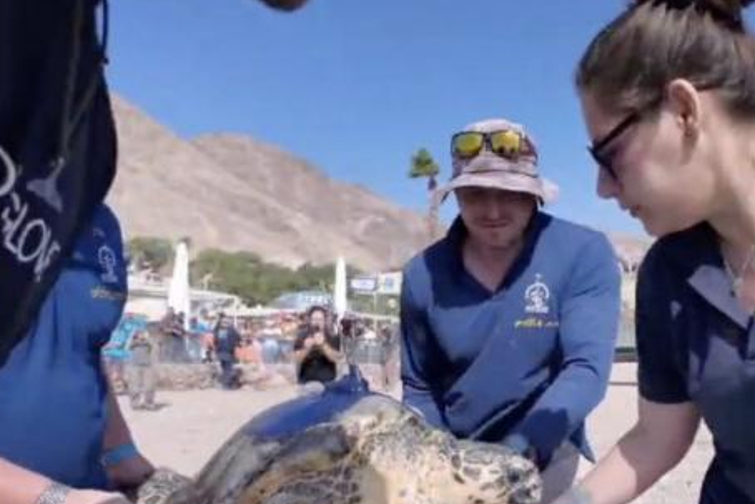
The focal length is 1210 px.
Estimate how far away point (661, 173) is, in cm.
149.3
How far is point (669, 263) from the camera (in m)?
1.642
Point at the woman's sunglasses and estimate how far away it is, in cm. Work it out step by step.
Position in the image: (619, 132)
Opposite edges: (594, 160), (714, 85)
Span in pixels = sqrt((714 - 594)^2 + (160 - 85)^2) = 142 px
Physical span: about 18.0 cm
Depth = focal length * physical span / span in pixels = 1210 * 18.0 / 142 = 153.4 cm
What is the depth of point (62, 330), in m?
1.764
